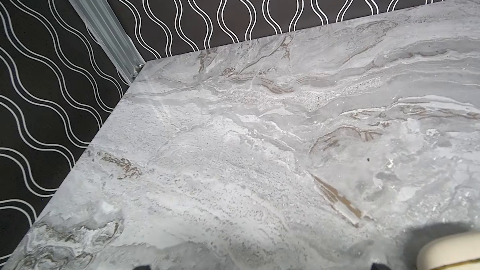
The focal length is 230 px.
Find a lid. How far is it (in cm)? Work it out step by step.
Pixel: (461, 248)
Endpoints: (467, 232), (473, 259)
Apparent size = √((473 - 467)² + (259 - 232)²) = 28 px
True size ≈ 1.4 cm
Distance = focal length · true size / apparent size = 230 · 1.4 / 28 = 11.5 cm
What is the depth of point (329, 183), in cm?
18.2
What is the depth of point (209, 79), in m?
0.330
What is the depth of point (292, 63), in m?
0.307
